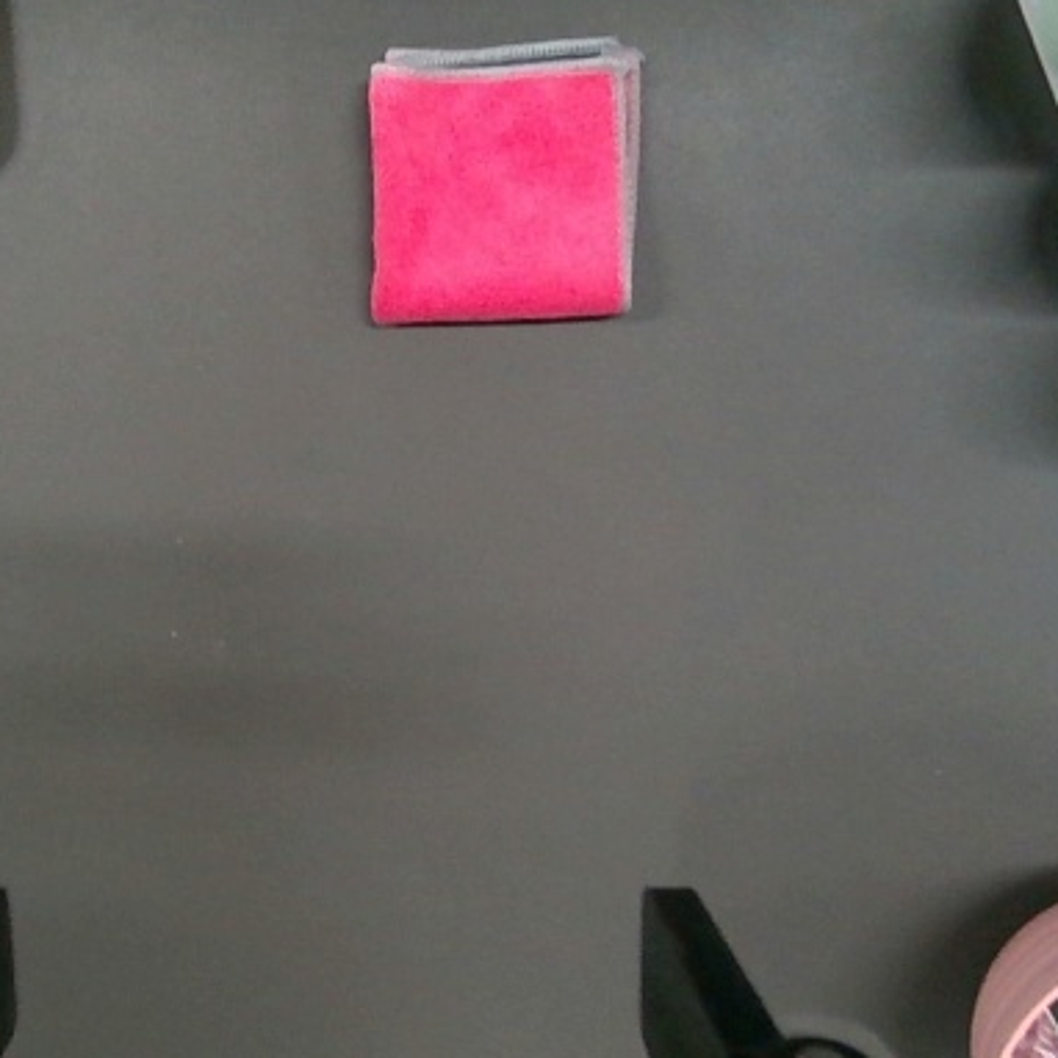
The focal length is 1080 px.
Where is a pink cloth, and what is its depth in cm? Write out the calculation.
Location: (508, 148)
Edge pixels: (505, 49), (508, 321)
Apparent size = sqrt((508 - 505)**2 + (321 - 49)**2) = 272 px
Physical size ~ 12.2 cm
Distance = focal length * physical size / apparent size = 1080 * 12.2 / 272 = 48.4 cm
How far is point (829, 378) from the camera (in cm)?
50.8
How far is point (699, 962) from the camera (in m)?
0.13
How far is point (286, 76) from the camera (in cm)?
50.5
